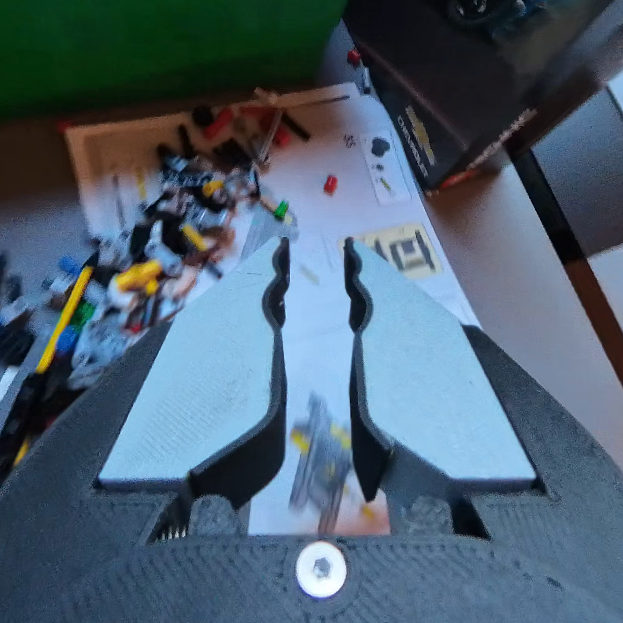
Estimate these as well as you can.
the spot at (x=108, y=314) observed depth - 22.8 cm
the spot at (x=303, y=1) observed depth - 20.6 cm
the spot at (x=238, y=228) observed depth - 25.5 cm
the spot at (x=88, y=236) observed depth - 24.3 cm
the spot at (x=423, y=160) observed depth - 26.8 cm
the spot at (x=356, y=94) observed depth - 28.4 cm
